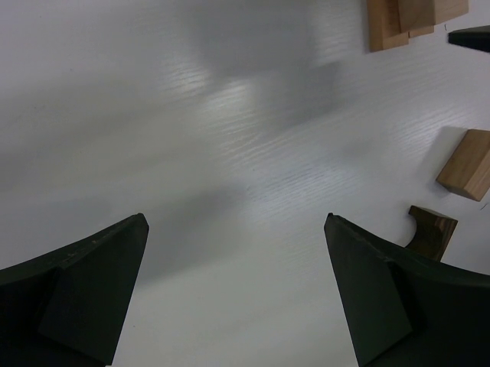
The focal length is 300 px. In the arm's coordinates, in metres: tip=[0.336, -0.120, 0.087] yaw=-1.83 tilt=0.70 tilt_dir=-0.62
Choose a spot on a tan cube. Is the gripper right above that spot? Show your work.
Tan cube: pixel (419, 14)
Going straight down, the gripper lands at: (207, 185)
Offset right in the picture ≈ 0.144 m
Offset up in the picture ≈ 0.119 m
Picture right, in the arm's axes = (cos(yaw), sin(yaw)) = (cos(-1.83), sin(-1.83)) = (-0.256, -0.967)
Picture up, in the arm's axes = (-sin(yaw), cos(yaw)) = (0.967, -0.256)
Move = offset right * picture right + offset up * picture up = 0.144 * (-0.256, -0.967) + 0.119 * (0.967, -0.256) = (0.078, -0.170) m
Target = tip + move = (0.336, -0.120) + (0.078, -0.170) = (0.414, -0.290) m
Length of the move = sqrt(0.078^2 + (-0.170)^2) = 0.187 m
Lined up (within 0.02 m)? 0.187 >= 0.02, so no
